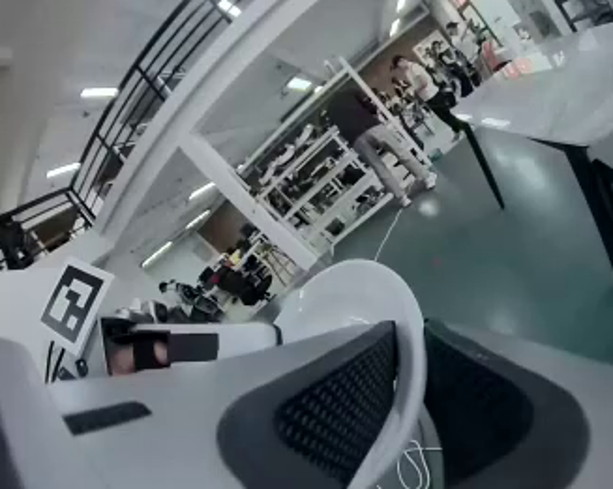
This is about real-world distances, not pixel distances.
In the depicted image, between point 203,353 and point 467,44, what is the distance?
17.341 feet

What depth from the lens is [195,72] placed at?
120.14 inches

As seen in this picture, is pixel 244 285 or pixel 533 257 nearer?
pixel 533 257

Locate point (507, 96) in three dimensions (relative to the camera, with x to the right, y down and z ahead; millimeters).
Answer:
(694, -528, 743)

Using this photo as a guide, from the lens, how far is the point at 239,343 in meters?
0.210

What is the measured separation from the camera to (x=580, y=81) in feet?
1.333

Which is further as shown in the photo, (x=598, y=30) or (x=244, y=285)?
(x=244, y=285)

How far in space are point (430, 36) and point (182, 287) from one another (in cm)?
713.8

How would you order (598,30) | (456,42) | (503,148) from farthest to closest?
(456,42), (503,148), (598,30)

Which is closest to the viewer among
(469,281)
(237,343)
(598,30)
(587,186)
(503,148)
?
(237,343)

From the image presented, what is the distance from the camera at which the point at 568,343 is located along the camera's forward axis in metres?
0.687

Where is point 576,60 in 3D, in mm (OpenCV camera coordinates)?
(783, -549, 470)

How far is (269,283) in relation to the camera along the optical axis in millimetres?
5068

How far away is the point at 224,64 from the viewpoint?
2.999m

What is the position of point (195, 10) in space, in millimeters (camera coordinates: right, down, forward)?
(-1614, -2730, 2927)

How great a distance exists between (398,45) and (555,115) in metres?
5.845

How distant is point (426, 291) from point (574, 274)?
34.67 inches

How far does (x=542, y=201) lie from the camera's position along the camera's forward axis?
3.842 feet

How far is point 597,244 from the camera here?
0.751m

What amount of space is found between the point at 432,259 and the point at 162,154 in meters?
3.574

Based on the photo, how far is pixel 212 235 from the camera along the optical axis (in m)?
6.591

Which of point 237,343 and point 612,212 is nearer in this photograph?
point 237,343

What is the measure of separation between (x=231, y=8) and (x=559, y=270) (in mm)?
4122
